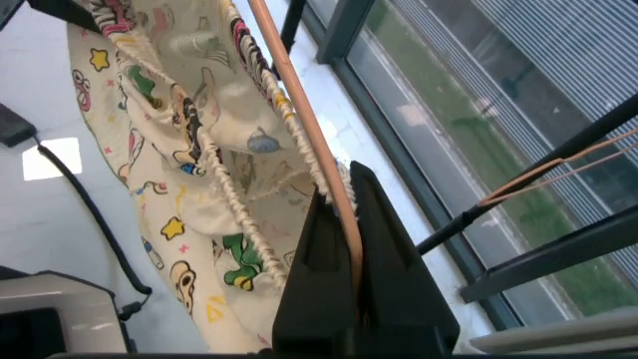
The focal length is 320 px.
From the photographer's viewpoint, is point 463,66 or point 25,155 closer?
point 25,155

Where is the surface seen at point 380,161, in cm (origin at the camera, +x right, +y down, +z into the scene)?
(31.5, -8.8, 164.4)

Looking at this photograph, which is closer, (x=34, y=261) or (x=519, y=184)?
(x=519, y=184)

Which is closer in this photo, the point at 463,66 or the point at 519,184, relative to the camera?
the point at 519,184

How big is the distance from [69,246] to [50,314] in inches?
13.82

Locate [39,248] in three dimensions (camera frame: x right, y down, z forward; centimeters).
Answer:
(-83.9, 21.2, 95.7)

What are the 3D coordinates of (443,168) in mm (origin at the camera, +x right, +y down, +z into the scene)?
(583, -49, 1510)

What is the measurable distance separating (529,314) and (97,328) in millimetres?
1492

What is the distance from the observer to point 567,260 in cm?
99.6

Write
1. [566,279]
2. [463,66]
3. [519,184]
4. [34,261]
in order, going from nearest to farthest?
1. [519,184]
2. [34,261]
3. [566,279]
4. [463,66]

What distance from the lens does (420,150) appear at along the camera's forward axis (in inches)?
63.14

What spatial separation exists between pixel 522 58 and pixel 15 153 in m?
1.773

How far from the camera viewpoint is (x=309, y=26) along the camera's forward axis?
203.8 cm

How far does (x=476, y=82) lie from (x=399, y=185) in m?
0.569

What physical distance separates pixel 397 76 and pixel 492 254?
0.951 meters

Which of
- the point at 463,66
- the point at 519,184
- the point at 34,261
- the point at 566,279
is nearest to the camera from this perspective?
the point at 519,184

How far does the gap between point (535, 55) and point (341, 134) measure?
86.0 centimetres

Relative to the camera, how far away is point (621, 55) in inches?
36.16

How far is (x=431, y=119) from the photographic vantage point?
1.516m

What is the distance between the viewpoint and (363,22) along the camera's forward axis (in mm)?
1751

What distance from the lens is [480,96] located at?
4.224 ft

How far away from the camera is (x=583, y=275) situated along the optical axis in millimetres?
1088

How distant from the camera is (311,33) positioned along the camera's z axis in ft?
6.661
